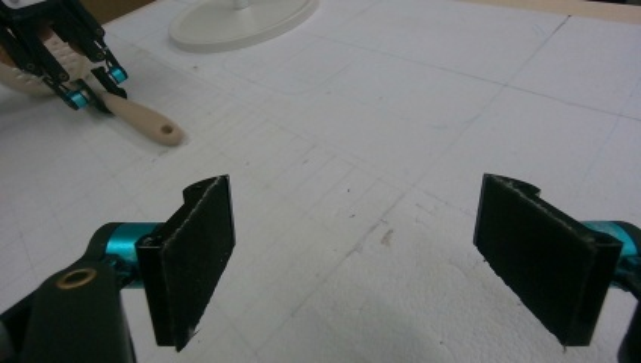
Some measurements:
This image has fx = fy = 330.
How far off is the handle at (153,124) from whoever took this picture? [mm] 279 mm
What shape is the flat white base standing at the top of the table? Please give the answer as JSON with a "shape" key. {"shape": "round"}
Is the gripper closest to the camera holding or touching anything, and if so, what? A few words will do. Nothing, its jaws are empty
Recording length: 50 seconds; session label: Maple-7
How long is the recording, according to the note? The recording is 50 seconds long.
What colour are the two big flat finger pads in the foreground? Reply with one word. Black
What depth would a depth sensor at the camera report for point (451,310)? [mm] 148 mm
